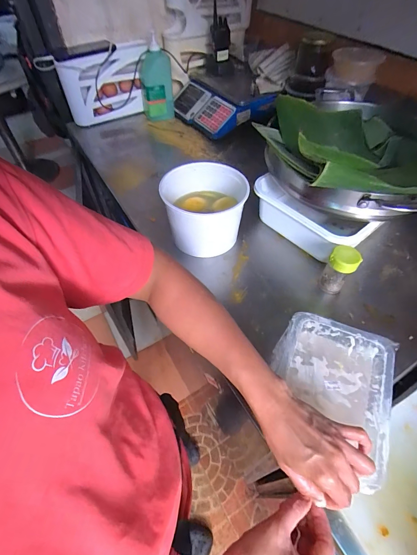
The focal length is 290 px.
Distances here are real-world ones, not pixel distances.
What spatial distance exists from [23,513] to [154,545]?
0.14 meters

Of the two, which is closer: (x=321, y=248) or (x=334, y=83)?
(x=321, y=248)

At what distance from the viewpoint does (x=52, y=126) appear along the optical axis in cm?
145.7

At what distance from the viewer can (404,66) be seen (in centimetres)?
63.8

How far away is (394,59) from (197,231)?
1.977 ft

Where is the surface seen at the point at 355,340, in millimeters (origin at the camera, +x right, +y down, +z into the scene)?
(212, 90, 418)

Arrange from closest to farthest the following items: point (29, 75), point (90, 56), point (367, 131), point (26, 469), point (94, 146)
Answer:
point (26, 469)
point (367, 131)
point (90, 56)
point (94, 146)
point (29, 75)

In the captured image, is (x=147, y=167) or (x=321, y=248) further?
(x=147, y=167)

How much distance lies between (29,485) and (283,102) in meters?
0.72

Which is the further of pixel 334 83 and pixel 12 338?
pixel 334 83

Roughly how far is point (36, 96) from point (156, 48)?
0.92 meters

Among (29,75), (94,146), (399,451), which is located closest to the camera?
(399,451)

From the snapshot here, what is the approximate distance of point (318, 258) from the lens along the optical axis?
567mm

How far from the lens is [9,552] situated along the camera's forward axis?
5.72 inches

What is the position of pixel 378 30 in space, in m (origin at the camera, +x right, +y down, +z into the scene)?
(0.449, -0.653, 0.763)

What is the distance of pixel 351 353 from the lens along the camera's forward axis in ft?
1.34

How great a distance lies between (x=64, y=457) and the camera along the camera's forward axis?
7.01 inches

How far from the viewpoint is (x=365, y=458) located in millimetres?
292

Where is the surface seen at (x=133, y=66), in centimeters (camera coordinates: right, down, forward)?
(-21.3, -60.0, 82.3)

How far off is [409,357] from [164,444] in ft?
1.27

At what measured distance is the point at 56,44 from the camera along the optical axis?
0.76 m

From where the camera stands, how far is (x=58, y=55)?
0.77 meters

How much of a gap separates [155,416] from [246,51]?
104.6 cm
